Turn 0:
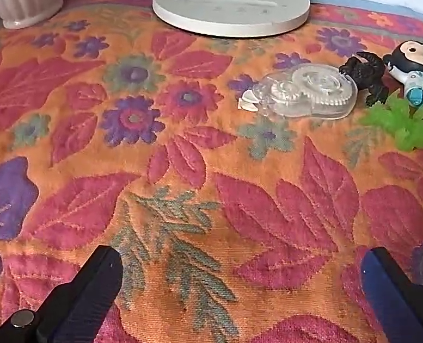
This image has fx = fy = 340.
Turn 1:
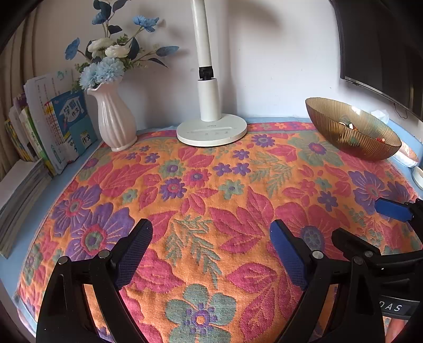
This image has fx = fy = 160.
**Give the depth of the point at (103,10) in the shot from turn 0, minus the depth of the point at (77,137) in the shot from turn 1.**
-80 mm.

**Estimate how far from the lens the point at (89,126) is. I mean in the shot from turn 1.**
Approx. 425 mm.

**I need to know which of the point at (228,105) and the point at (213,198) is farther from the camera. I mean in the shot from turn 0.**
The point at (228,105).

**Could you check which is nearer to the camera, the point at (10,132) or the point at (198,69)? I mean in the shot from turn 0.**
The point at (10,132).

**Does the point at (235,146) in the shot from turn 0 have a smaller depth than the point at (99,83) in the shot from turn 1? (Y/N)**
Y.

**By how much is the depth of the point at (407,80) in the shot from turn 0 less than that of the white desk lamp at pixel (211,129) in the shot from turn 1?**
125 mm.

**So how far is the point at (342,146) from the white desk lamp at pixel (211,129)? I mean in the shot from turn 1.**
Approx. 271 mm.

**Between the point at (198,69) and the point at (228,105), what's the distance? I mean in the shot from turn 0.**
Approx. 46 mm.

